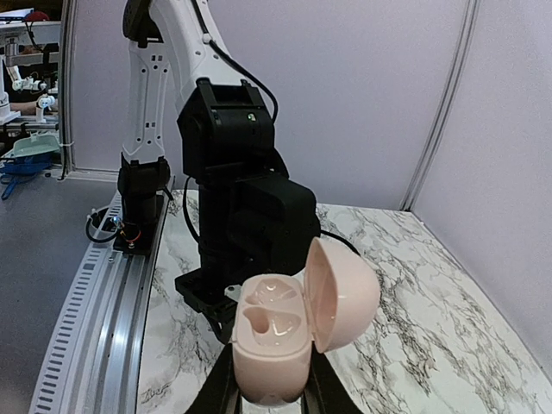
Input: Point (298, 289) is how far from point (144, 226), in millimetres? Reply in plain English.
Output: The estimated distance from point (298, 289) to point (144, 226) is 496 millimetres.
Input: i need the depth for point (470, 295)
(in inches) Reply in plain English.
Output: From the viewpoint of this photo, point (470, 295) is 21.3 inches away.
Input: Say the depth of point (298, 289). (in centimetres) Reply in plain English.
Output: Point (298, 289) lies at roughly 9.0 centimetres from the camera.
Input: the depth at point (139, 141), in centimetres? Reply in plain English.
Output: In camera coordinates, point (139, 141) has a depth of 43.1 centimetres.
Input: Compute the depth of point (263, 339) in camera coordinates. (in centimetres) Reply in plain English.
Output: Relative to the camera, point (263, 339) sits at a depth of 7.1 centimetres.
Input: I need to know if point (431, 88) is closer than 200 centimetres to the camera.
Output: yep
